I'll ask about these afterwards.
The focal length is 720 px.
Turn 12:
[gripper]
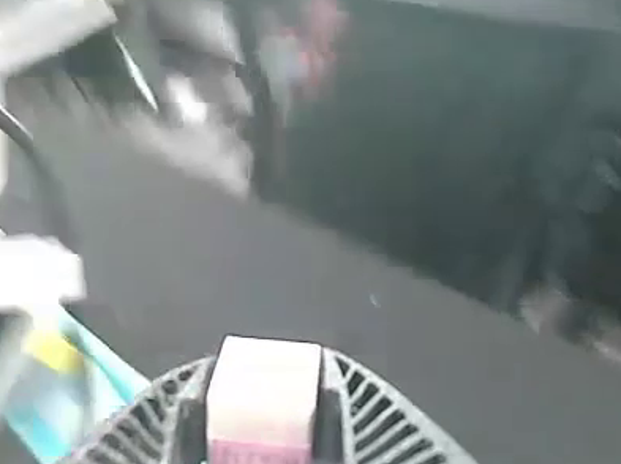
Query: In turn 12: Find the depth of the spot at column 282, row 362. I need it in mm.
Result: About 128 mm
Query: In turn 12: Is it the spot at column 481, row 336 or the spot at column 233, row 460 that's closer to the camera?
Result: The spot at column 233, row 460
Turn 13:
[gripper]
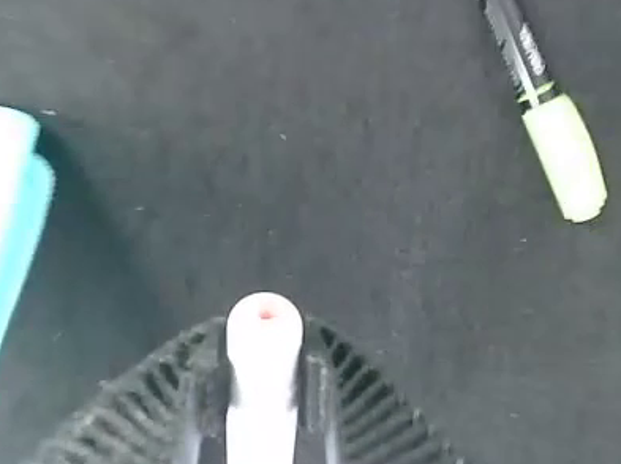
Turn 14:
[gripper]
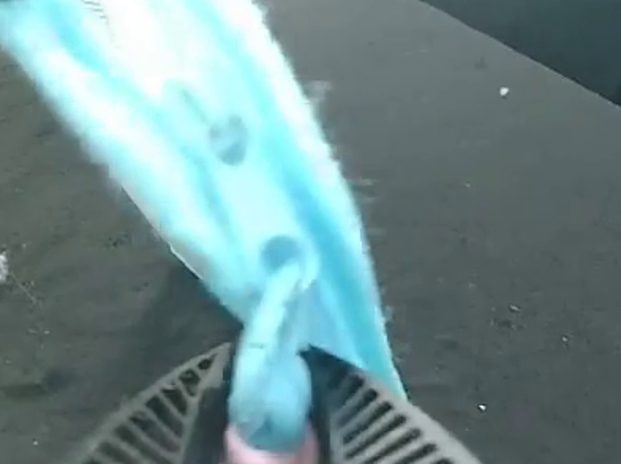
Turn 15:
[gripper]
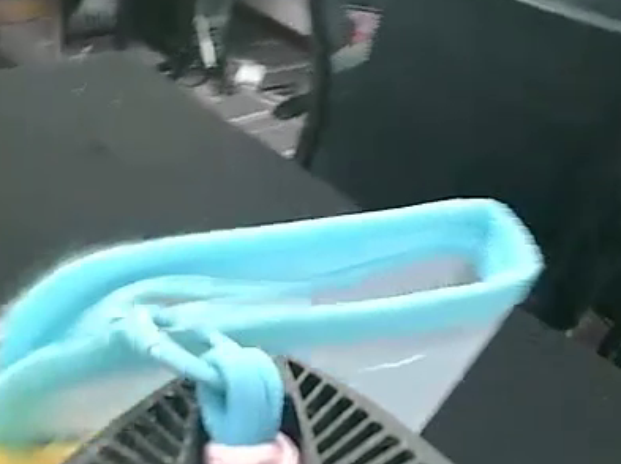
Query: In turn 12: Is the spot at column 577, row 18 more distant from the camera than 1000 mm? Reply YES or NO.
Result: NO
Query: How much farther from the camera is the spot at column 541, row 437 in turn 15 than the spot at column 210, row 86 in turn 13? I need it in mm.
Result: 173 mm
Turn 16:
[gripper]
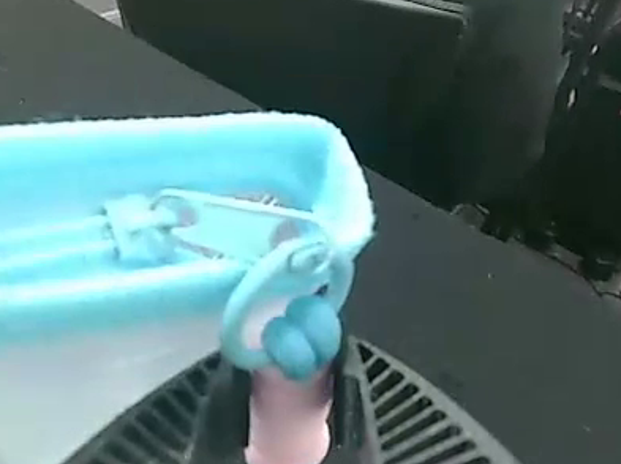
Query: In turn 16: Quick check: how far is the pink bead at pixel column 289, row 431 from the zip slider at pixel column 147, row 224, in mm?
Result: About 46 mm
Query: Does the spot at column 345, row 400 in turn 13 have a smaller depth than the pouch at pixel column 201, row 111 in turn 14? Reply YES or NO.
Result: YES
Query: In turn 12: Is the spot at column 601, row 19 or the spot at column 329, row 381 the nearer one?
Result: The spot at column 329, row 381
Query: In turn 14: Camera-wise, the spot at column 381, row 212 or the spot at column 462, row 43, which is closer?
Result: The spot at column 381, row 212
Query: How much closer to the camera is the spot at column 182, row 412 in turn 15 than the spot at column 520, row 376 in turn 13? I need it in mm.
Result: 146 mm
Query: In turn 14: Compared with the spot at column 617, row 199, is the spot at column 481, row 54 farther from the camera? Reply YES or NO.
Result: YES
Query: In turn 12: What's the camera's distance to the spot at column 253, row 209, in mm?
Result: About 637 mm
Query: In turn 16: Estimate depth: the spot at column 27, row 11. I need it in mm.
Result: About 512 mm
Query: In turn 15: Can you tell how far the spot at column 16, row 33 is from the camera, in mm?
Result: About 2067 mm
